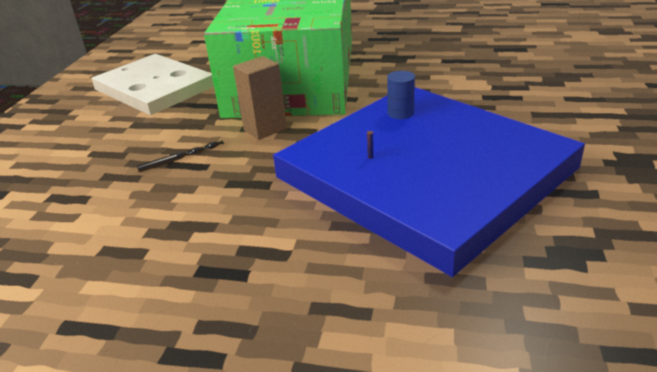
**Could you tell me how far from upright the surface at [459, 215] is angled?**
90°.

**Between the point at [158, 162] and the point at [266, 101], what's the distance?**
4.1 inches.

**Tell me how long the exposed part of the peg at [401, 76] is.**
1.3 inches.

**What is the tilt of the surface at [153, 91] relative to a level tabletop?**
0°.

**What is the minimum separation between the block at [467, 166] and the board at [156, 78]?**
7.2 inches.

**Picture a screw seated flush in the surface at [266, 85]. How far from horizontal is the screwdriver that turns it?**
0°.

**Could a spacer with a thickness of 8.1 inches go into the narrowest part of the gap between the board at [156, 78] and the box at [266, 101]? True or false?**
False.

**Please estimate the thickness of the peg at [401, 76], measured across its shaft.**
0.9 inches.

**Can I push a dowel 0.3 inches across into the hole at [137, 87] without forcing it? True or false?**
True.

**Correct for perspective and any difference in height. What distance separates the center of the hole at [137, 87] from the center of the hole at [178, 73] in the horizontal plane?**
1.8 inches.

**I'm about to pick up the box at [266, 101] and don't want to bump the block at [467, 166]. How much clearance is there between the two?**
2.2 inches.

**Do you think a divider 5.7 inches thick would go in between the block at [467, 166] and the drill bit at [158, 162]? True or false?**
False.

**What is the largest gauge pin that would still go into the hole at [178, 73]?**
0.7 inches.

